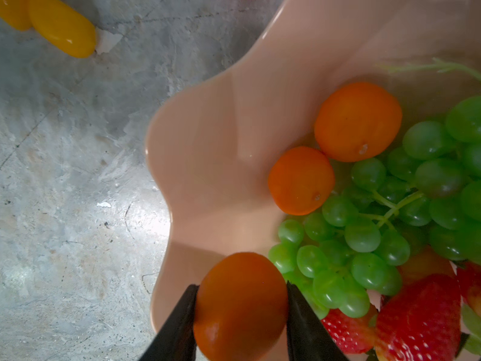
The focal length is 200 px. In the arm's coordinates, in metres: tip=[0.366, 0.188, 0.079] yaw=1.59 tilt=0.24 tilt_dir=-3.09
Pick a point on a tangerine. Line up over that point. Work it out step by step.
Tangerine: at (240, 311)
Going straight down, the gripper lands at: (238, 296)
Offset right in the picture ≈ 0.000 m
Offset up in the picture ≈ 0.010 m (measured parallel to the ground, though from here the point appears below the landing spot)
Picture right, in the arm's axes = (cos(yaw), sin(yaw)) = (cos(1.59), sin(1.59)) = (-0.019, 1.000)
Picture up, in the arm's axes = (-sin(yaw), cos(yaw)) = (-1.000, -0.019)
Move = offset right · picture right + offset up · picture up = 0.000 · (-0.019, 1.000) + 0.010 · (-1.000, -0.019) = (-0.010, 0.000) m
Goal = tip + move = (0.366, 0.188) + (-0.010, 0.000) = (0.356, 0.188) m
Length of the move = √((-0.010)² + 0.000²) = 0.010 m
Already lined up (within 0.02 m)? 0.010 < 0.02, so yes
